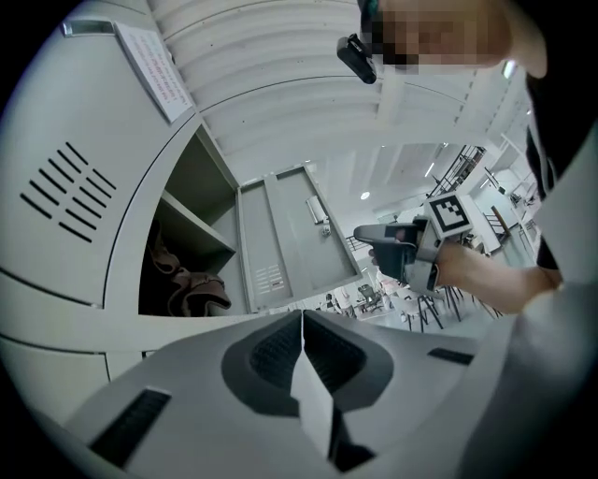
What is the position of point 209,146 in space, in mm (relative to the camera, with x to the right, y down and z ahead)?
(-252, -262, 319)

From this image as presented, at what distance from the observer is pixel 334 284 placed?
292 mm

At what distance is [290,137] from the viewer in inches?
50.11

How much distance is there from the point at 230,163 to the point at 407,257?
152.1 centimetres

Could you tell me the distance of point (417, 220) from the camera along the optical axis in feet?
0.61

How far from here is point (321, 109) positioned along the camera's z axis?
1139mm

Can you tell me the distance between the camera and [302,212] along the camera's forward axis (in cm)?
39.6

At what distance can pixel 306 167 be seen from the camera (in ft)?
1.52

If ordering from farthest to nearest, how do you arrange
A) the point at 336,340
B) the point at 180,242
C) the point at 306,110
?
the point at 306,110, the point at 180,242, the point at 336,340

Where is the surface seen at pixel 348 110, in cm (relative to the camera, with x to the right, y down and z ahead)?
(53.6, -138.9, 117.3)

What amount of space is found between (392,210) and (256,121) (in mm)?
7052

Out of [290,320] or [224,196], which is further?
[224,196]

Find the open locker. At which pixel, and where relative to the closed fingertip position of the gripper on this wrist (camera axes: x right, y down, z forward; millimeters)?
(186, 252), offset (-319, -16, 222)

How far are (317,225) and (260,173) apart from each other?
123.9 cm

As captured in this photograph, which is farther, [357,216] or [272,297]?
[357,216]

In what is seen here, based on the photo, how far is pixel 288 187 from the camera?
17.74 inches

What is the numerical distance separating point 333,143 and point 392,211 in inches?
252.92

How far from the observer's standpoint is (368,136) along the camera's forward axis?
128.7 cm
